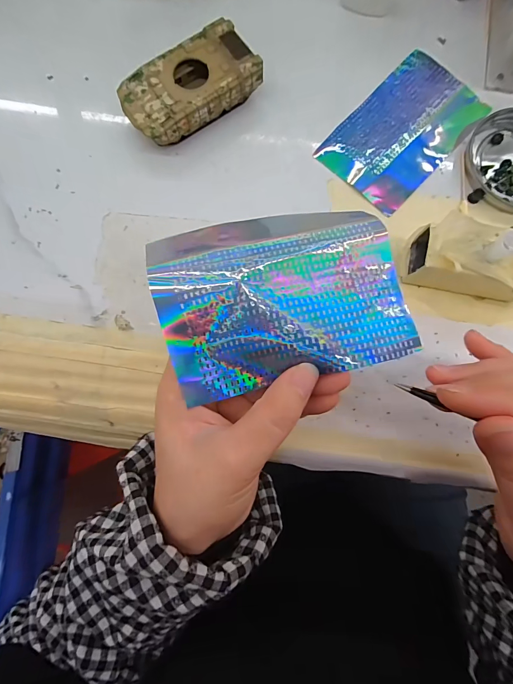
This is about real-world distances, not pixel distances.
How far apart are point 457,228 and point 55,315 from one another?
26.7 cm

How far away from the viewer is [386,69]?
0.254 m

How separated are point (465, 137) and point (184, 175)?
0.213 metres

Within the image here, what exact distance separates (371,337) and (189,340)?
0.292 ft

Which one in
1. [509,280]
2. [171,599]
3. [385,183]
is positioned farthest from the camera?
[385,183]

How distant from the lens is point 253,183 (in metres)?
0.242

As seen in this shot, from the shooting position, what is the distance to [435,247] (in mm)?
197

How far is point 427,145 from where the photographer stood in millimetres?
245

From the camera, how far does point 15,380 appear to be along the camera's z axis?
0.210m

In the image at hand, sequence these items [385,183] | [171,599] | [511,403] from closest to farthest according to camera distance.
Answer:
[511,403] → [171,599] → [385,183]

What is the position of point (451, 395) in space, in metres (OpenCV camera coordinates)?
(0.081, 0.022, 0.135)

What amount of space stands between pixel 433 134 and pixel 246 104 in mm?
144

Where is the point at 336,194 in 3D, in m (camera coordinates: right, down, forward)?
(0.059, -0.108, 0.238)

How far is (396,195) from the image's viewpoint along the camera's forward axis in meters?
0.238

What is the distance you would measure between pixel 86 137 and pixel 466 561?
39.1cm

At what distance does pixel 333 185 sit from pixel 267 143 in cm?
6.0

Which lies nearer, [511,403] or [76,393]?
[511,403]

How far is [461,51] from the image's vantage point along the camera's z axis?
25.7cm

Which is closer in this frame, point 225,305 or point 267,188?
point 225,305

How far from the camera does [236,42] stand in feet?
0.749

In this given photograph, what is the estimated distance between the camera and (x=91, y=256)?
0.754 ft

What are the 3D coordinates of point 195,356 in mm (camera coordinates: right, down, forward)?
(-30, 7, 162)
